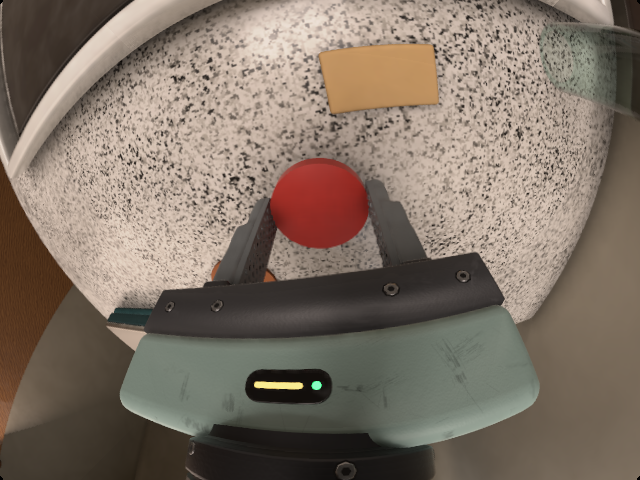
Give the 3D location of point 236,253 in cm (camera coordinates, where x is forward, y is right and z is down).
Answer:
(10.6, -3.9, 0.6)

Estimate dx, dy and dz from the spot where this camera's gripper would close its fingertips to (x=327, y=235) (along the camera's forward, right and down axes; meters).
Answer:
(0.002, 0.005, 0.021)

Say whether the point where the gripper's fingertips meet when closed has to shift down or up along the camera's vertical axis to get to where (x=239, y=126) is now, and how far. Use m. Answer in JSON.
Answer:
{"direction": "up", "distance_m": 0.050}

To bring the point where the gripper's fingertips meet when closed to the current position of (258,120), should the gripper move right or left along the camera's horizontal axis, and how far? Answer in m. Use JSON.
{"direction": "left", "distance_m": 0.039}

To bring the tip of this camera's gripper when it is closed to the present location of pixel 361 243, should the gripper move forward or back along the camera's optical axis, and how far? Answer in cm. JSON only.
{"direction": "forward", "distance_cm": 4.5}

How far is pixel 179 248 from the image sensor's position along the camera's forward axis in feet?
0.670

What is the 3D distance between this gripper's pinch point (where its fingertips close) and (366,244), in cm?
6.6

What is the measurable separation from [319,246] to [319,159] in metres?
0.058

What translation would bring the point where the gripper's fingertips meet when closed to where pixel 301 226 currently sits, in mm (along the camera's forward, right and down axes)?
(-2, -11, 16)

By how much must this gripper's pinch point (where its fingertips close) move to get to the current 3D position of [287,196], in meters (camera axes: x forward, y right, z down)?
(-0.015, -0.019, -0.001)

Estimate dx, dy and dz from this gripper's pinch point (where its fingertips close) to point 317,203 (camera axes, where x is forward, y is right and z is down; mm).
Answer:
(-13, -1, 3)

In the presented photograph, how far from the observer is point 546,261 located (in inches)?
8.23

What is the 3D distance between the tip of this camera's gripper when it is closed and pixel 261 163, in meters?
0.049

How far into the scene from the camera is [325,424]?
36 mm

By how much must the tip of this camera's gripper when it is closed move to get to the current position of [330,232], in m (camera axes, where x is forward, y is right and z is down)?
(0.000, 0.007, 0.019)

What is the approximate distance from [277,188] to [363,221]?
0.056 metres

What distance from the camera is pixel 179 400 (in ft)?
0.136

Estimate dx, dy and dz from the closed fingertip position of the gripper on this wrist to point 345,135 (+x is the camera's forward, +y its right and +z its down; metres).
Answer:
(-0.009, 0.016, -0.042)

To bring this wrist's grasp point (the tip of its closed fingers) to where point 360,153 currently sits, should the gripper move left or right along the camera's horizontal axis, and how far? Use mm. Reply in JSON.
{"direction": "right", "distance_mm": 27}

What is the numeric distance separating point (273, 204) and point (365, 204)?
5.5 centimetres
